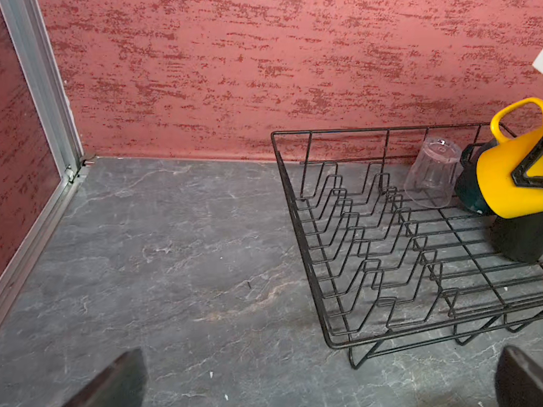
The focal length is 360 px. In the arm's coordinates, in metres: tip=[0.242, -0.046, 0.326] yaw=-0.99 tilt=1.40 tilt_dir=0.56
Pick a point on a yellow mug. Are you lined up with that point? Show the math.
Yellow mug: pixel (501, 188)
Going straight down, the gripper lands: below the image
Error right in the image ≈ 0.218 m
Error up in the image ≈ 0.252 m
Image right, in the arm's axes = (cos(yaw), sin(yaw)) = (cos(-0.99), sin(-0.99)) = (0.549, -0.836)
Image up, in the arm's axes = (-sin(yaw), cos(yaw)) = (0.836, 0.549)
Move = error right × image right + error up × image up = 0.218 × (0.549, -0.836) + 0.252 × (0.836, 0.549) = (0.330, -0.044) m
New position = tip + move = (0.242, -0.046) + (0.330, -0.044) = (0.572, -0.090) m
Length of the move = √(0.330² + (-0.044)²) = 0.333 m
Lined up (within 0.02 m)? 0.333 ≥ 0.02, so no
